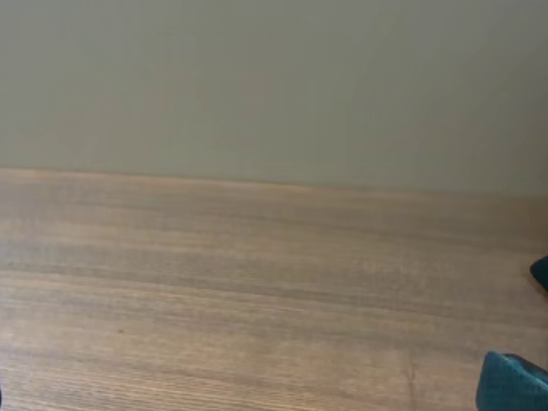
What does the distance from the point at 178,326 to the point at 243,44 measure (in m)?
0.320

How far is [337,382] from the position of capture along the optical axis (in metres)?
0.340

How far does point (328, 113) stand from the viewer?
22.68 inches

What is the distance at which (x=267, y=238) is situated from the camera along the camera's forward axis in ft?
1.650

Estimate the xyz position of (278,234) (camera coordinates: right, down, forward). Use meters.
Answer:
(0.004, 0.029, 0.513)

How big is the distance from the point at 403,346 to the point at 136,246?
263mm

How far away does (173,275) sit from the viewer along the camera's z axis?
1.452ft

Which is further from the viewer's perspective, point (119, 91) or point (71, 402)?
point (119, 91)

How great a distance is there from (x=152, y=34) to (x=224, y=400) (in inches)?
16.07

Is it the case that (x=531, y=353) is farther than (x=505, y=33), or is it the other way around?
(x=505, y=33)

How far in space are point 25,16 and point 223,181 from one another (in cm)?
30.2

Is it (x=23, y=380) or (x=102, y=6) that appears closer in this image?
(x=23, y=380)

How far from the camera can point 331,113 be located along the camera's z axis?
1.888 feet

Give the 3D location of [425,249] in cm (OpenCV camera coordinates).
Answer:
(14.5, 4.2, 49.1)

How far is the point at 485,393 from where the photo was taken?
9.8cm

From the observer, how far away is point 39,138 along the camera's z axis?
0.638m

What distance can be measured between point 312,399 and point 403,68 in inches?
14.39

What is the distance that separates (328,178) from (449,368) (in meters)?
0.305

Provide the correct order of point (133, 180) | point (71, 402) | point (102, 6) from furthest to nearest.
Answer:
point (133, 180), point (102, 6), point (71, 402)

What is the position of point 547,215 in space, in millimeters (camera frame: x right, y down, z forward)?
(297, 11, 557)

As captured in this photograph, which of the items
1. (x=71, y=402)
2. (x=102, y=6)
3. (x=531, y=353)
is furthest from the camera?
(x=102, y=6)

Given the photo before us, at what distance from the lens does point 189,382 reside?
336 millimetres

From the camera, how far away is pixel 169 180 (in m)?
0.625
